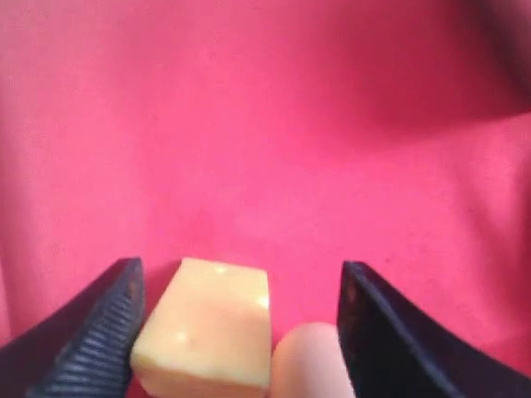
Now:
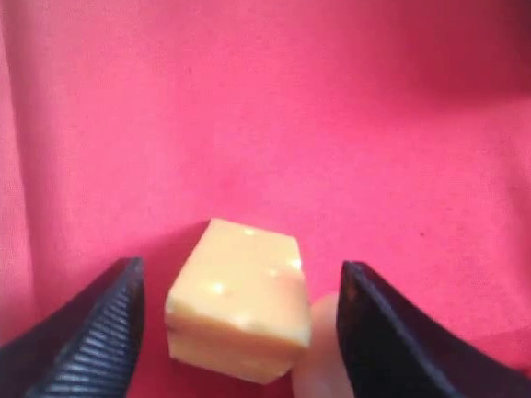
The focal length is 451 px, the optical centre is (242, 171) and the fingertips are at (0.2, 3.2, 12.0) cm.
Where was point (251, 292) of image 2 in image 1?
[214, 337]
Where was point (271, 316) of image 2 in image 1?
[234, 360]
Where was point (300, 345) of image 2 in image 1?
[261, 388]
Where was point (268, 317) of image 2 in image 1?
[231, 361]
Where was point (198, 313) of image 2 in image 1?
[163, 363]
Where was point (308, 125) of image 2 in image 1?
[272, 162]
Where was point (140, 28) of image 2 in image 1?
[105, 81]
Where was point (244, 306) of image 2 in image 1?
[209, 352]
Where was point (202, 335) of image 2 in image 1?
[169, 381]
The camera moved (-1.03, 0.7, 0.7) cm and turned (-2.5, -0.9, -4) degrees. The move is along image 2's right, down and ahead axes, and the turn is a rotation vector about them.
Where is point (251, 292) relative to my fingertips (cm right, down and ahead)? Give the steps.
Match in image 1: (214, 337)
Lens distortion: small
Corrected for the turn = (214, 337) rotated by (2.5, 0.9, 4) degrees = (211, 313)
Shift in x = 211 - 251 = -40 px
Pixels from centre = 211 - 242 = -31 px
Depth = (focal length * move right - pixels from centre * move ahead) / shift = (451 * (-1.03) - (-31) * 0.7) / (-40) = (-464.53 - (-21.7)) / (-40) = -442.83 / (-40) = 11.1 cm
Right of the camera = (x - centre x) * depth / focal length = (251 - 242) * 11.1 / 451 = 0.2 cm
Down from the camera = (y - centre y) * depth / focal length = (292 - 171) * 11.1 / 451 = 3.0 cm
From the fingertips = (right, down, depth) - fingertips = (0.2, 3.0, 11.1) - (0.2, 3.2, 12.0) = (0.0, -0.2, -0.9) cm
Between the fingers? yes
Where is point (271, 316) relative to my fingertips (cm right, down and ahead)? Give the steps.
Match in image 1: (234, 360)
Lens distortion: small
Corrected for the turn = (234, 360) rotated by (2.5, 0.9, 4) degrees = (229, 336)
Shift in x = 229 - 271 = -42 px
Pixels from centre = 229 - 242 = -13 px
Depth = (focal length * move right - pixels from centre * move ahead) / shift = (451 * (-1.03) - (-13) * 0.7) / (-42) = (-464.53 - (-9.1)) / (-42) = -455.43 / (-42) = 10.8 cm
Right of the camera = (x - centre x) * depth / focal length = (271 - 242) * 10.8 / 451 = 0.7 cm
Down from the camera = (y - centre y) * depth / focal length = (316 - 171) * 10.8 / 451 = 3.5 cm
From the fingertips = (right, down, depth) - fingertips = (0.7, 3.5, 10.8) - (0.2, 3.2, 12.0) = (0.5, 0.3, -1.2) cm
Between the fingers? yes
